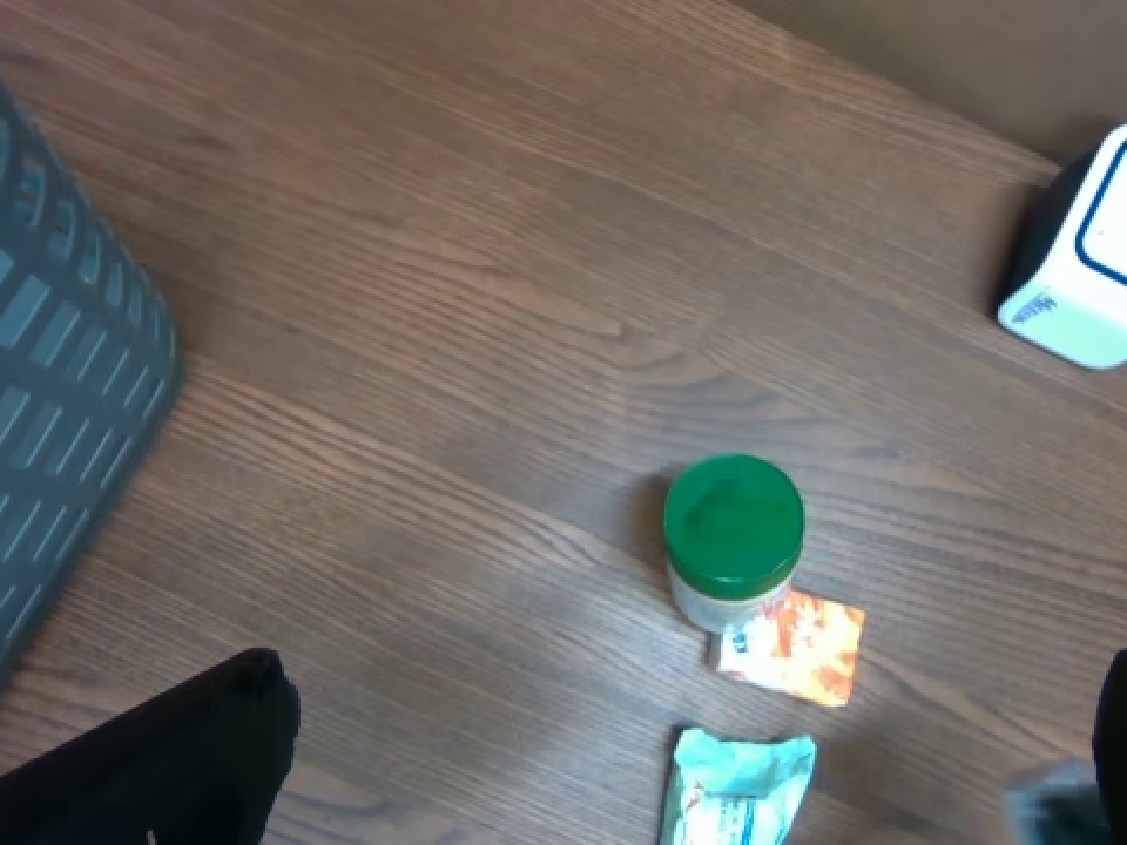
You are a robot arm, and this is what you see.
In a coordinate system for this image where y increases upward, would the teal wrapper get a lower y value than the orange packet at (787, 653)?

yes

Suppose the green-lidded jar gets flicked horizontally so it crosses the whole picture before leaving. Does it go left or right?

left

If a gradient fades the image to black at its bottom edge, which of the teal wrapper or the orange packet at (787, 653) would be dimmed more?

the teal wrapper

